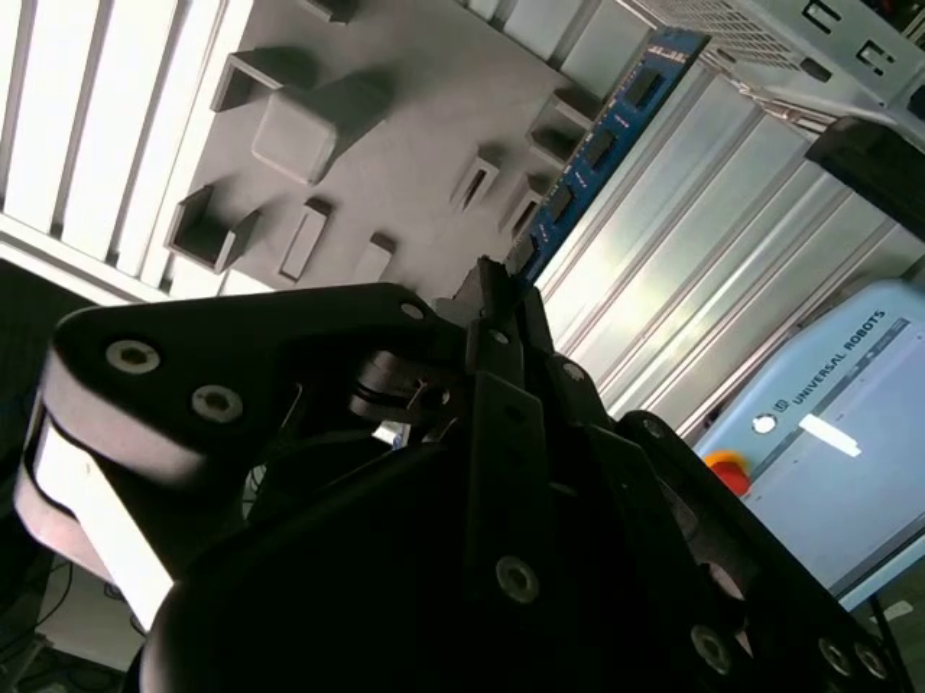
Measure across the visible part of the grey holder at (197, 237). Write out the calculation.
Real size ≈ 4.6 cm
Edge pixels: (175, 211), (246, 245)
Size in the image = √((246 - 175)² + (245 - 211)²) = 79 px
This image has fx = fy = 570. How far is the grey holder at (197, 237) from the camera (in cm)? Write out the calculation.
Depth = focal length · real size / size in the image = 570 · 4.6 / 79 = 33.2 cm
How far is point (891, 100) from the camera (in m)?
0.175
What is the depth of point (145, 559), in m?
0.066
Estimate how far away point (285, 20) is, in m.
0.318
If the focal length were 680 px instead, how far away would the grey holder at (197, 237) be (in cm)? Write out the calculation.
Depth = focal length · real size / size in the image = 680 · 4.6 / 79 = 39.6 cm
